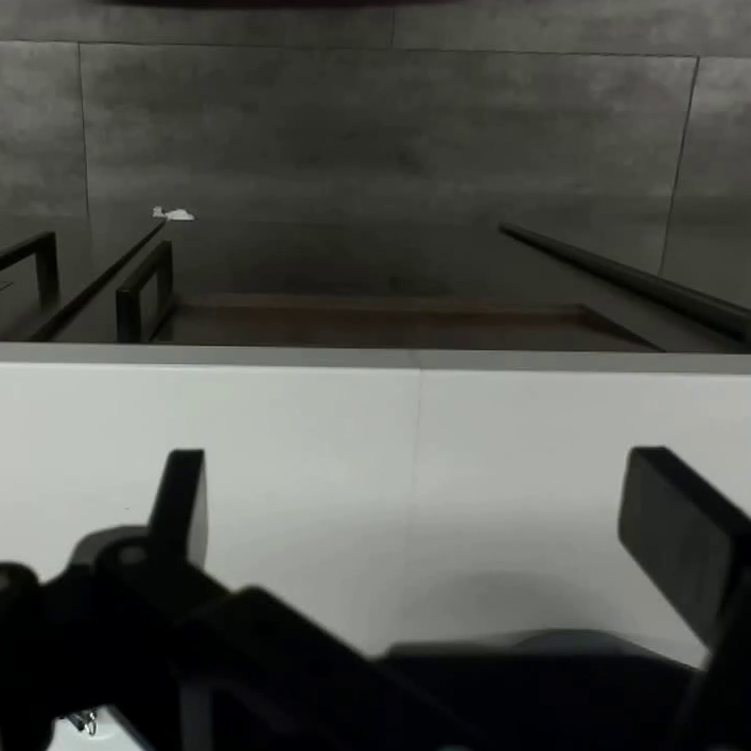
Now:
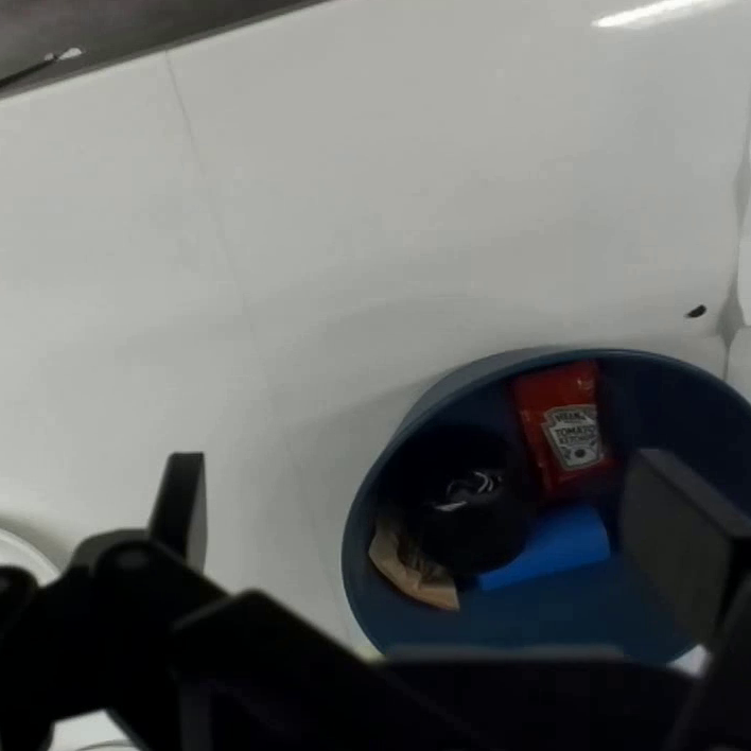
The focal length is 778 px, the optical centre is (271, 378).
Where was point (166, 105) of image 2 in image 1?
[408, 400]
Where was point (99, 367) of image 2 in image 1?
[283, 558]
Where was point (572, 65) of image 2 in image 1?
[682, 453]
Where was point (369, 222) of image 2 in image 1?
[516, 513]
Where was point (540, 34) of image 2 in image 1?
[667, 429]
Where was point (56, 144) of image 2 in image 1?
[323, 403]
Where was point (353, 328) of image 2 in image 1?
[479, 581]
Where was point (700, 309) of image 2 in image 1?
hidden
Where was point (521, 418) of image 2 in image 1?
hidden
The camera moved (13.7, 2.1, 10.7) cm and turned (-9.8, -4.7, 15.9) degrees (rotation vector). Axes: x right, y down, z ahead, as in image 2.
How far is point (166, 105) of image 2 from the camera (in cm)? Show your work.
In image 1: (408, 400)
Lens distortion: small
With the camera's turn undone = (408, 400) rotated by (9.8, 4.7, -15.9) degrees = (459, 218)
Parallax in x = 459 - 166 = 293 px
Pixels from centre = 459 - 271 = 188 px
Depth = (focal length * move right - pixels from centre * move ahead) / parallax = (778 * 13.7 - 188 * 10.7) / 293 = (10658.6 - 2011.6) / 293 = 8647 / 293 = 29.5 cm
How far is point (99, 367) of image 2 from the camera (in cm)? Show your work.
In image 1: (283, 558)
Lens distortion: small
With the camera's turn undone = (283, 558) rotated by (9.8, 4.7, -15.9) degrees = (375, 406)
Parallax in x = 375 - 99 = 276 px
Pixels from centre = 375 - 271 = 104 px
Depth = (focal length * move right - pixels from centre * move ahead) / parallax = (778 * 13.7 - 104 * 10.7) / 276 = (10658.6 - 1112.8) / 276 = 9545.8 / 276 = 34.6 cm
